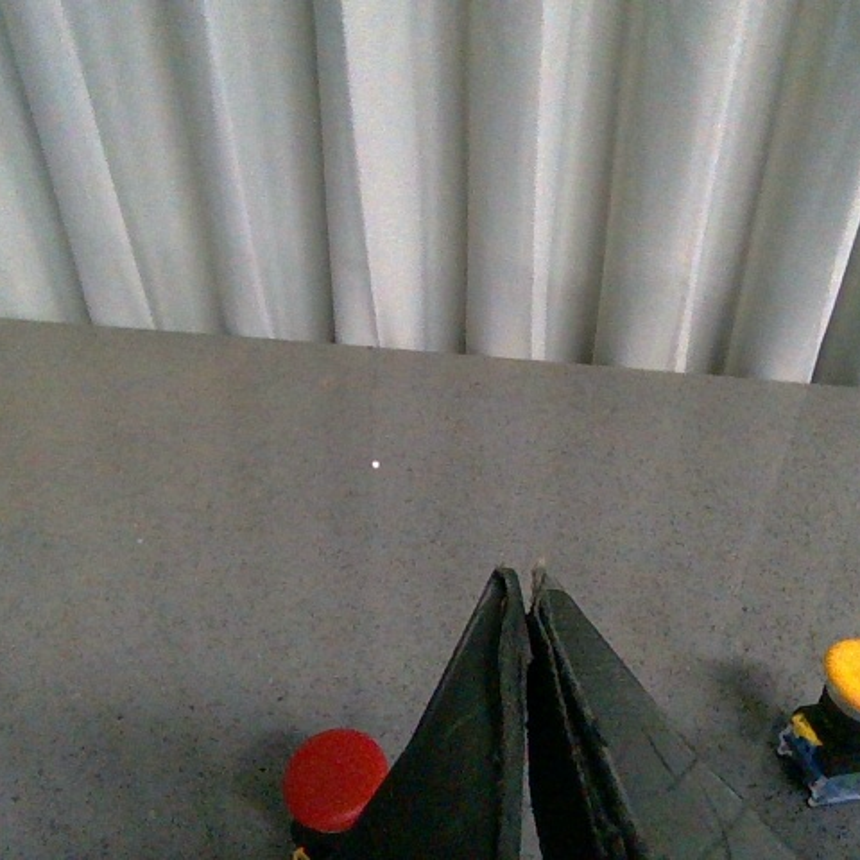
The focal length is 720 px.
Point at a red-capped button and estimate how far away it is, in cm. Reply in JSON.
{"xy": [332, 780], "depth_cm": 25.5}
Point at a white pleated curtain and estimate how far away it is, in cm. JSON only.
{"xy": [455, 180], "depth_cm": 66.1}
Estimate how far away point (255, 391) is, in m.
0.668
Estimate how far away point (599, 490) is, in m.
0.533
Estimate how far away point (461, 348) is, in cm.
75.7
